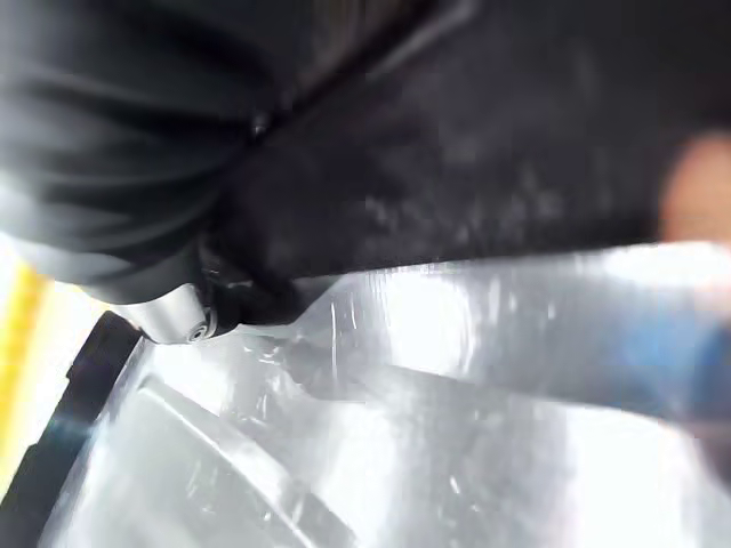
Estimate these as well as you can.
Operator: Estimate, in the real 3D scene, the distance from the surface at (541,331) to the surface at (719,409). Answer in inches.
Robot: It's about 1.3 inches.
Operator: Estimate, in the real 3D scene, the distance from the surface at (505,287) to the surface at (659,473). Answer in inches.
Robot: It's about 1.9 inches.
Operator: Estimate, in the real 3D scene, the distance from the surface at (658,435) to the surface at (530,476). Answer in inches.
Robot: It's about 1.0 inches.
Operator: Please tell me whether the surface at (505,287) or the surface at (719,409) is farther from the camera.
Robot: I think the surface at (505,287).
